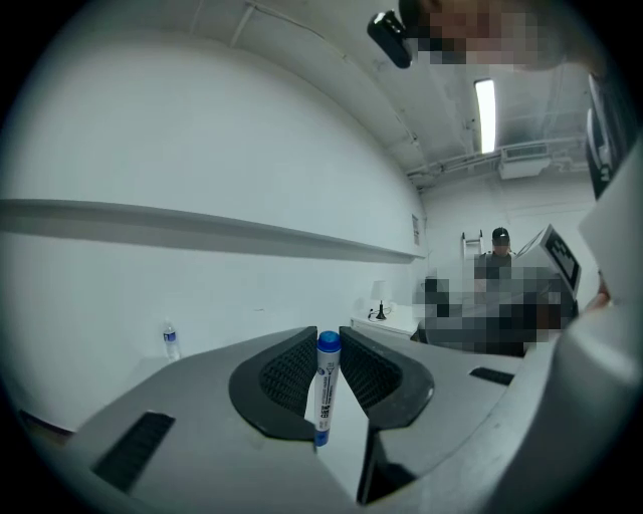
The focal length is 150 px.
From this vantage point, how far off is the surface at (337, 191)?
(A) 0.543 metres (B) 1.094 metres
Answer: B
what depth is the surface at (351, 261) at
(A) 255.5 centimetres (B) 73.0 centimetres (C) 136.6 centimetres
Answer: C
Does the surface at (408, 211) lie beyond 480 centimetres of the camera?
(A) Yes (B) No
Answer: B
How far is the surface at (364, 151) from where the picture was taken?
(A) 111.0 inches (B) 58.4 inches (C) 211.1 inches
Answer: B
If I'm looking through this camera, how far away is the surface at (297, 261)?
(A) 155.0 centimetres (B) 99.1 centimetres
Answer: B
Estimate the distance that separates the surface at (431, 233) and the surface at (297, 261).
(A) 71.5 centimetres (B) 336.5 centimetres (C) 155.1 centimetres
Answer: B
